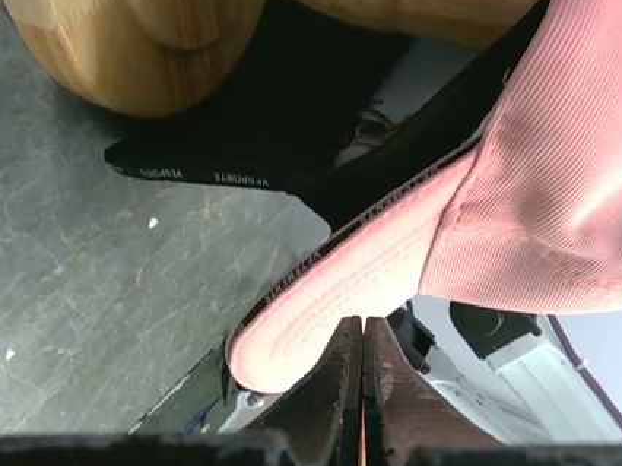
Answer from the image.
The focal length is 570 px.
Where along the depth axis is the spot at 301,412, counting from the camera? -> 8.3 cm
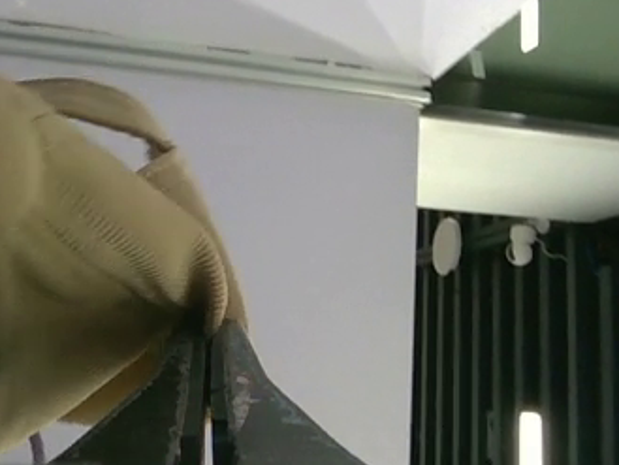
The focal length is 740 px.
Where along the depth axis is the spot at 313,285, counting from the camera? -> 89.0 cm
